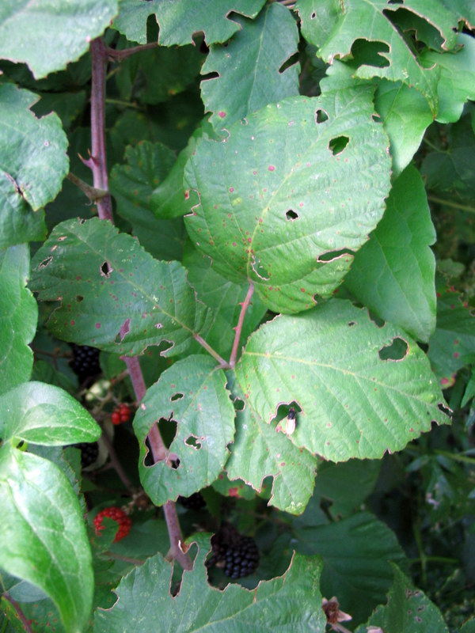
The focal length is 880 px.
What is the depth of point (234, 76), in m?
0.285
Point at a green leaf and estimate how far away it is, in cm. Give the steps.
Location: (291, 195)
Edges: (229, 279), (370, 86)
Size in pixels = √((370 − 229)² + (279 − 86)²) = 239 px
Physical size ≈ 7.4 cm
Distance from the camera = focal length × physical size ÷ size in pixels = 880 × 7.4 ÷ 239 = 27.2 cm
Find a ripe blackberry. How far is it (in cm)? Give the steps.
Location: (85, 361)
Edges: (81, 345), (89, 377)
Size in pixels = √((89 − 81)² + (377 − 345)²) = 33 px
Physical size ≈ 1.4 cm
Distance from the camera = focal length × physical size ÷ size in pixels = 880 × 1.4 ÷ 33 = 37.3 cm
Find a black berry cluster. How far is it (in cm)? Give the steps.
Location: (233, 552)
Edges: (217, 532), (251, 573)
Size in pixels = √((251 − 217)² + (573 − 532)²) = 53 px
Physical size ≈ 2.2 cm
Distance from the camera = focal length × physical size ÷ size in pixels = 880 × 2.2 ÷ 53 = 36.5 cm
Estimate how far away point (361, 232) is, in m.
0.263
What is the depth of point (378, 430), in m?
0.273
